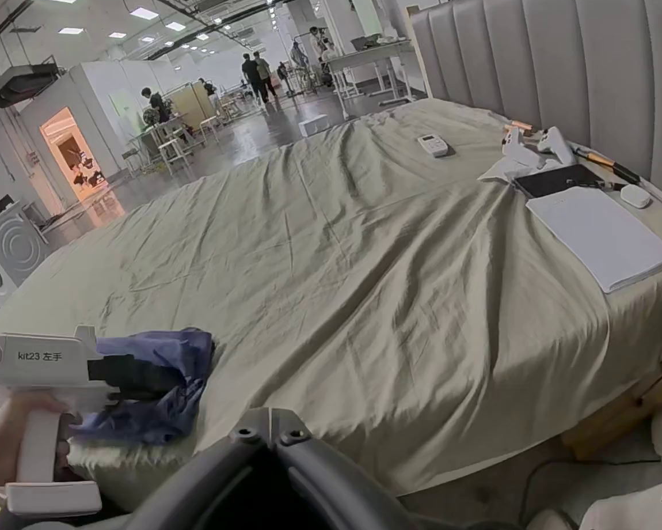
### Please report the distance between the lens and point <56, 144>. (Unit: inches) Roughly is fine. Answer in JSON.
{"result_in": 211}

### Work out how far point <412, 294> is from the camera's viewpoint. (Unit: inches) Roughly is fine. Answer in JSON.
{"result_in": 15}

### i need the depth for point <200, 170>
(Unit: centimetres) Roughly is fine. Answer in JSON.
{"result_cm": 396}

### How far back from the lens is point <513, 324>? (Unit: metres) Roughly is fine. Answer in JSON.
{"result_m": 0.31}

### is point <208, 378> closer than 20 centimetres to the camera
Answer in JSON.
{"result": false}

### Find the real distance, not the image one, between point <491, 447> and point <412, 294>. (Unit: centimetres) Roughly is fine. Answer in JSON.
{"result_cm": 20}

